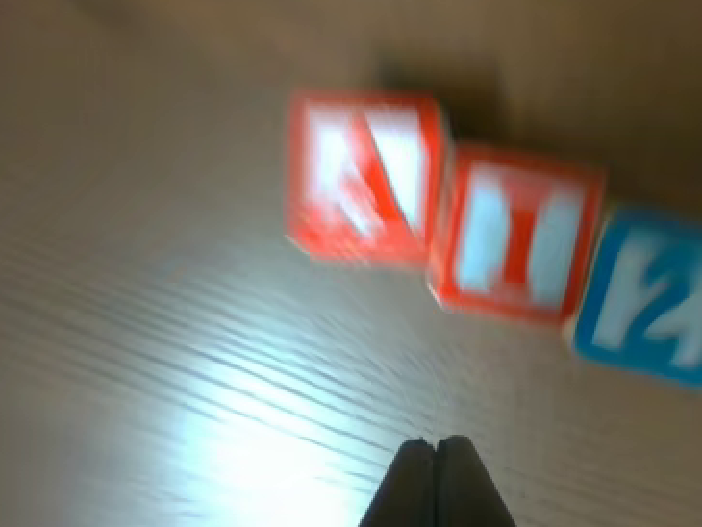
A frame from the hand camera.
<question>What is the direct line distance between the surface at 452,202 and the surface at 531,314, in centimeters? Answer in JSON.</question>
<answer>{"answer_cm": 2.8}</answer>
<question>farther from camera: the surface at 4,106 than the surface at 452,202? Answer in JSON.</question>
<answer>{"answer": true}</answer>
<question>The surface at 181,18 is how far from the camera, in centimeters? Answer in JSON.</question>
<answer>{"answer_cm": 16.4}</answer>
